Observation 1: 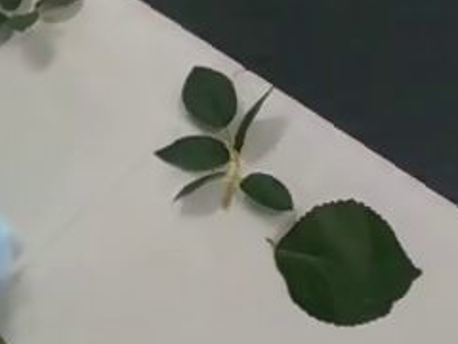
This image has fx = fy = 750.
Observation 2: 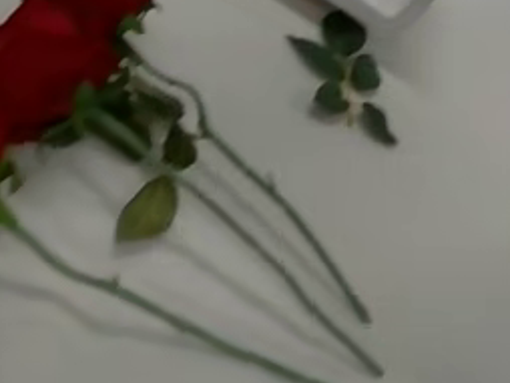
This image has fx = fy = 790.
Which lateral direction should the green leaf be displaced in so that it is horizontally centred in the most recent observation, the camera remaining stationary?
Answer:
right
